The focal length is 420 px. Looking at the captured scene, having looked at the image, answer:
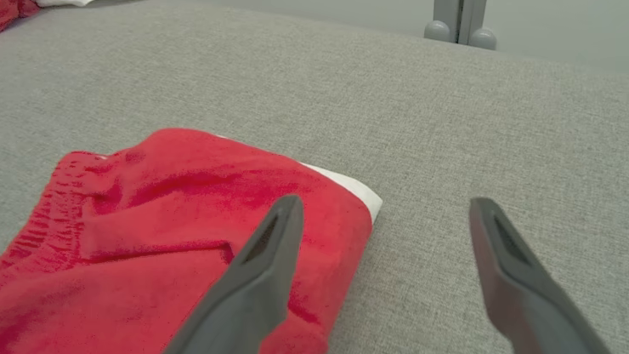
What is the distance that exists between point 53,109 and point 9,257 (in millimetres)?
177

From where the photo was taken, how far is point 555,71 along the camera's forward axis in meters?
0.308

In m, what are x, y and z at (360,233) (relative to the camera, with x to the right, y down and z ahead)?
(0.020, 0.025, 0.182)

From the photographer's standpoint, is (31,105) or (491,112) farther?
(31,105)

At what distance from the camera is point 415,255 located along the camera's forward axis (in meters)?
0.203

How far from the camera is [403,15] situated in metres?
0.648

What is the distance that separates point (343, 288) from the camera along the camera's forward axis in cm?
16.9

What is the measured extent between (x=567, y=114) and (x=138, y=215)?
0.861 feet

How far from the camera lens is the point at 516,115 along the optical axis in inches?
10.52

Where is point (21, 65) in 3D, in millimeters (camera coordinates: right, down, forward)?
(-254, -97, 393)

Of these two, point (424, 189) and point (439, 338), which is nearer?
point (439, 338)

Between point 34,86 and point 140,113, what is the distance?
118 mm

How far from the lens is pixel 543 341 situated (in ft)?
0.216

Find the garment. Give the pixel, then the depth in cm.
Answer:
(125, 271), 14.8 cm

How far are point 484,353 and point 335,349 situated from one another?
2.48 inches

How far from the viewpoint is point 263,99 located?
307mm

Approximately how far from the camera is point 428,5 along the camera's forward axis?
2.027ft

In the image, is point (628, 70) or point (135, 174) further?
point (628, 70)
